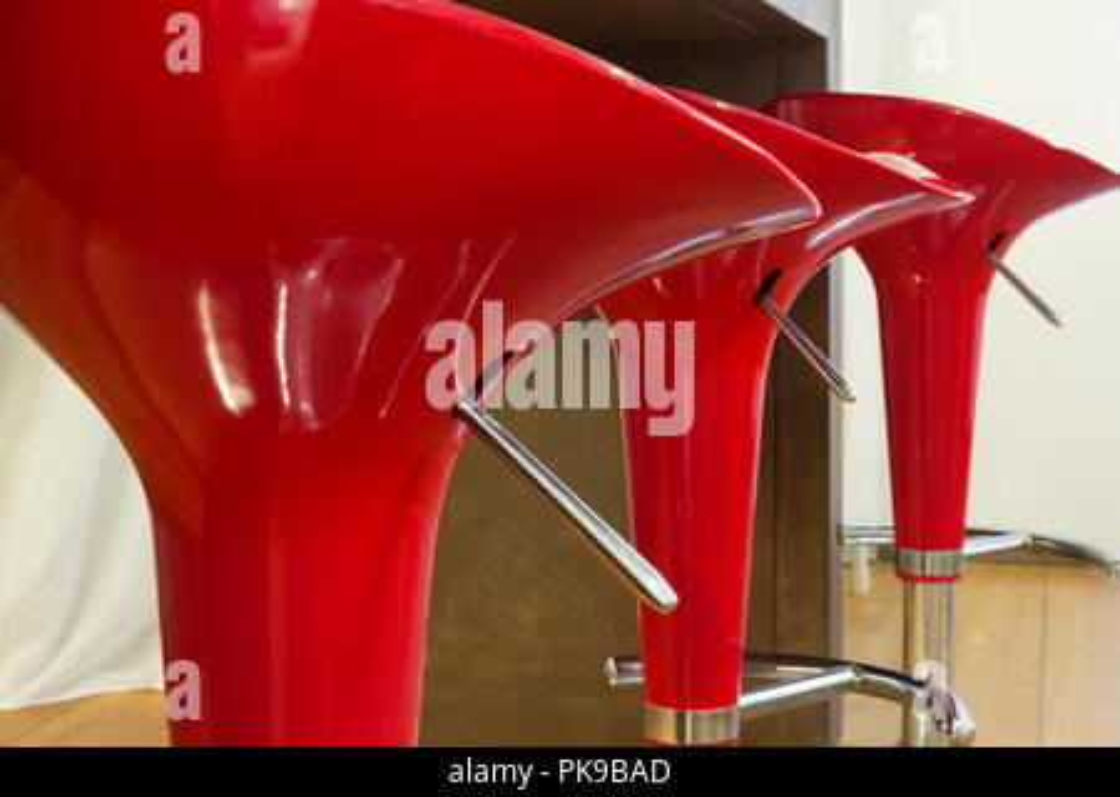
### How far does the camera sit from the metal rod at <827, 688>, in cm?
150 cm

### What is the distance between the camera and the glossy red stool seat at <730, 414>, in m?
1.33 m

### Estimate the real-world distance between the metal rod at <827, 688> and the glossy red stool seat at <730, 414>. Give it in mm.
275 mm

